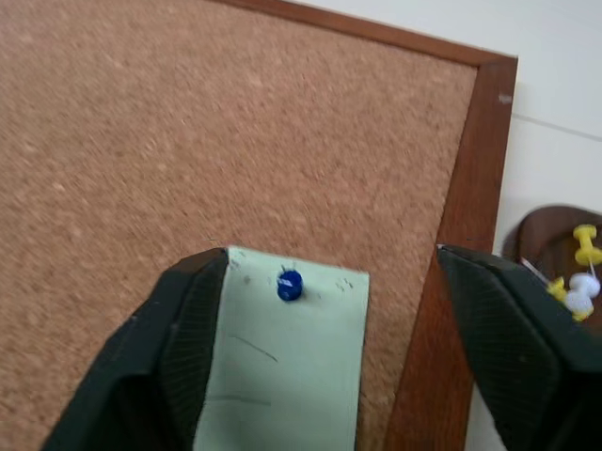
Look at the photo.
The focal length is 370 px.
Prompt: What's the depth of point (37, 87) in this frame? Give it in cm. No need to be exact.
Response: Point (37, 87) sits about 16 cm away.

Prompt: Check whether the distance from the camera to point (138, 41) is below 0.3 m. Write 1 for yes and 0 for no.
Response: 1

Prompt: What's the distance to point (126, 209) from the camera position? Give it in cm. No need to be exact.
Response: Estimated at 12 cm.

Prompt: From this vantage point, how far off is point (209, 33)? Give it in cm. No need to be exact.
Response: Close to 19 cm.

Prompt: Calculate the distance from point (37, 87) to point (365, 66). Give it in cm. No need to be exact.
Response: About 15 cm, straight-line.

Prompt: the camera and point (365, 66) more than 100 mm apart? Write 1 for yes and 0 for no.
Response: 1

